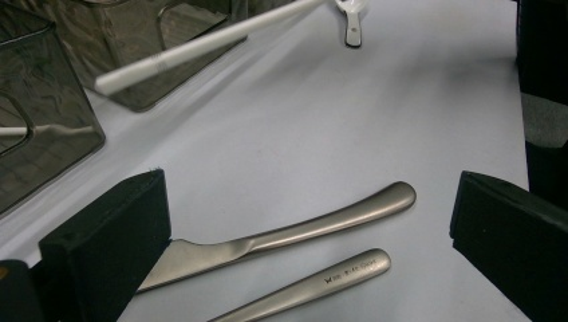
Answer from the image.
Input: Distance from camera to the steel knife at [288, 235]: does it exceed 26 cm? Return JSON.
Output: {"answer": false}
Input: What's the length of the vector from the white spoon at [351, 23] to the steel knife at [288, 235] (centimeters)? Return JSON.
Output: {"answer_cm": 27.3}
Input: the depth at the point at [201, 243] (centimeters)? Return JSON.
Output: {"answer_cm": 14.9}
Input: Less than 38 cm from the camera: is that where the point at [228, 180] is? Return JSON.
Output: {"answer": true}
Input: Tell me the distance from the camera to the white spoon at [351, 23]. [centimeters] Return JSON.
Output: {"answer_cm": 32.8}
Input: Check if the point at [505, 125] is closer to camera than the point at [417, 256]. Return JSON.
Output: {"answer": false}
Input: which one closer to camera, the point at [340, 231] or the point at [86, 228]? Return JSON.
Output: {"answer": "point at [86, 228]"}
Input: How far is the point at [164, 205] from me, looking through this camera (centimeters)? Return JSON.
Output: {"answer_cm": 8.2}
